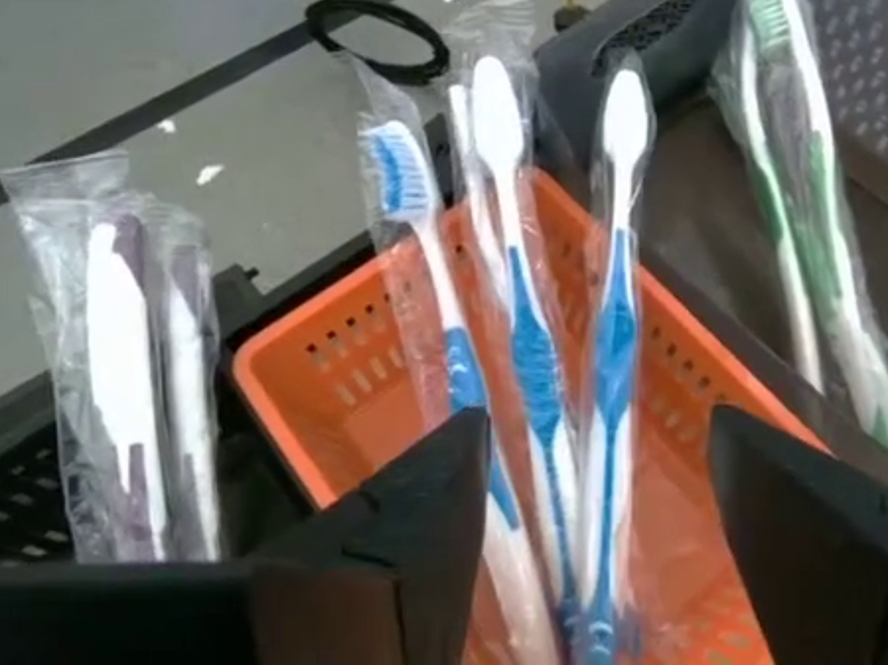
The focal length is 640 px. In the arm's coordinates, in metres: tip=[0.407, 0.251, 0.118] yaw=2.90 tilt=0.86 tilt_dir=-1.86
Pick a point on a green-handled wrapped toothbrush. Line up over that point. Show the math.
Green-handled wrapped toothbrush: at (798, 212)
Where the gripper would land: (557, 522)
Error right in the image ~ 0.085 m
Error up in the image ~ 0.104 m
Image right, in the arm's axes = (cos(yaw), sin(yaw)) = (cos(2.90), sin(2.90)) = (-0.971, 0.239)
Image up, in the arm's axes = (-sin(yaw), cos(yaw)) = (-0.239, -0.971)
Move = error right * image right + error up * image up = 0.085 * (-0.971, 0.239) + 0.104 * (-0.239, -0.971) = (-0.107, -0.081) m
Target = tip + move = (0.407, 0.251) + (-0.107, -0.081) = (0.300, 0.170) m
Distance to move = sqrt((-0.107)**2 + (-0.081)**2) = 0.134 m
Lined up before moving (within 0.02 m)? 0.134 >= 0.02, so no
